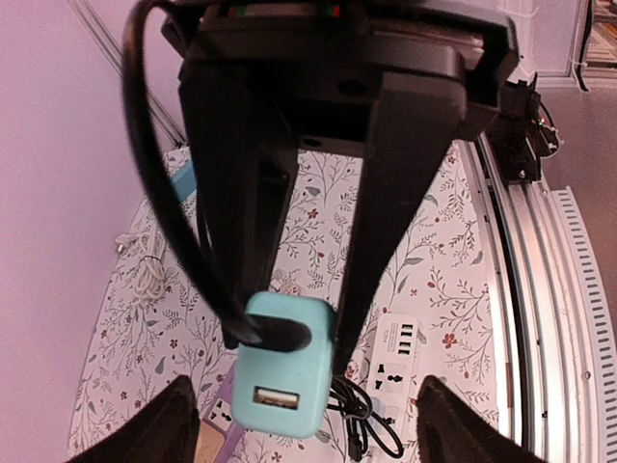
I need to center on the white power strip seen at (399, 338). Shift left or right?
right
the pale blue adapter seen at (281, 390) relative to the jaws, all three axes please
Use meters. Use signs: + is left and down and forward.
0.007, -0.014, -0.008
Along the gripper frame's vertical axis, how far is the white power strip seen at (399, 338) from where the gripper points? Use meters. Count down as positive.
0.182
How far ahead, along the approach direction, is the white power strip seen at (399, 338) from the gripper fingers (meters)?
0.210
